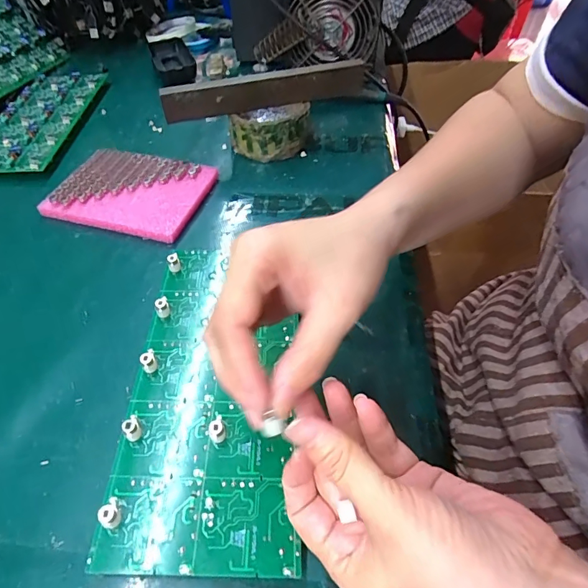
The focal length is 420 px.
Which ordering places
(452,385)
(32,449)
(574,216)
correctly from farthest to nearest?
(452,385) > (32,449) > (574,216)

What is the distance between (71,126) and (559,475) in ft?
1.853

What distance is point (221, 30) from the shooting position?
1.841 ft

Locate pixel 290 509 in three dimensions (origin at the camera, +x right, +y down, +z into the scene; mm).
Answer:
(-2, 107, 211)

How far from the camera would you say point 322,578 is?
21.7 cm

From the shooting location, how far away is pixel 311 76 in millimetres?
423

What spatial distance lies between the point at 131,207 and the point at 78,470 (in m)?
0.232

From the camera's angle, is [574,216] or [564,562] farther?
[574,216]

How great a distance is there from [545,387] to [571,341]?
0.079m

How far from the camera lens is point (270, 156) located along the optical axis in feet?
1.462

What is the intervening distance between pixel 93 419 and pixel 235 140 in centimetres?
31.2

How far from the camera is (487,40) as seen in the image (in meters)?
1.013

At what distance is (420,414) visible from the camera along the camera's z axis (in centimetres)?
27.1

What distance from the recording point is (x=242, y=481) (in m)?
0.238

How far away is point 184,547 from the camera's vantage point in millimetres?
217

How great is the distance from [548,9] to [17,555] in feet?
9.421

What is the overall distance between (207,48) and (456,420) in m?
0.620

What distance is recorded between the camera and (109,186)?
1.312 feet

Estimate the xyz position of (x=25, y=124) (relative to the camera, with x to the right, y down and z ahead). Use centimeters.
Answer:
(-31.3, -19.7, 47.3)

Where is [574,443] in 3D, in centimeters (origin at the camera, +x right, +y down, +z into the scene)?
(17.8, 9.4, 27.4)

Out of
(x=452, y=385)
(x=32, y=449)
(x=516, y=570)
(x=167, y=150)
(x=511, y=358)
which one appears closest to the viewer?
(x=516, y=570)

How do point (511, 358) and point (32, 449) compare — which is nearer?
point (32, 449)

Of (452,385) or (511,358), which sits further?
(452,385)
